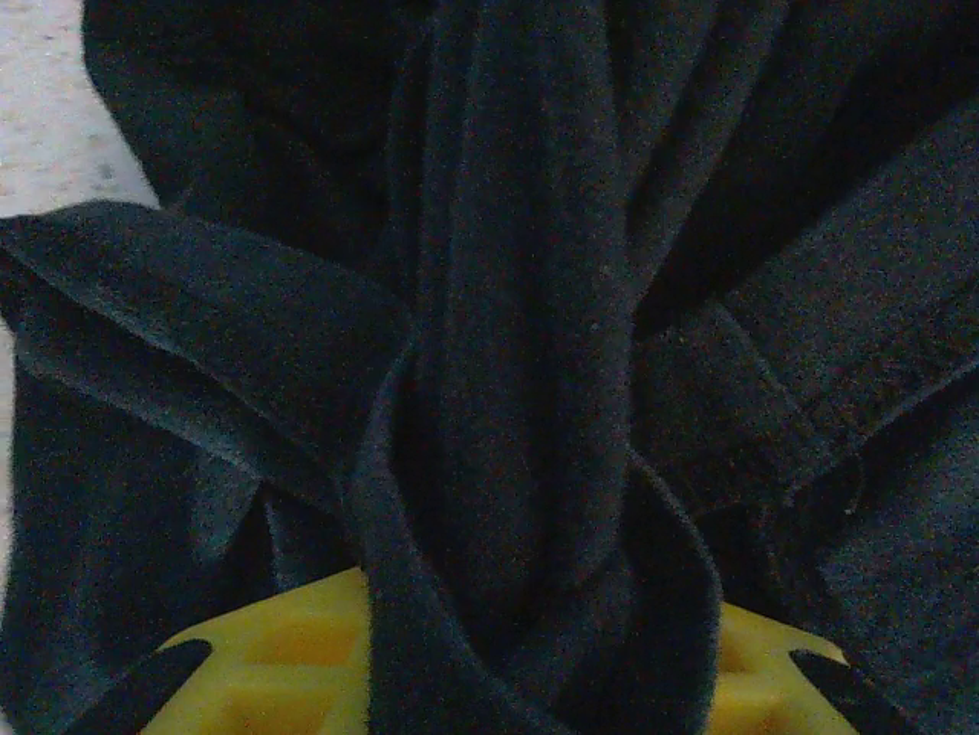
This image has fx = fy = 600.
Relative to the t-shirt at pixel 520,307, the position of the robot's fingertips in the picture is lower.
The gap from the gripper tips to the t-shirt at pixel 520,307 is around 5.2 centimeters.
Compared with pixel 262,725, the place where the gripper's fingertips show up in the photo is higher.
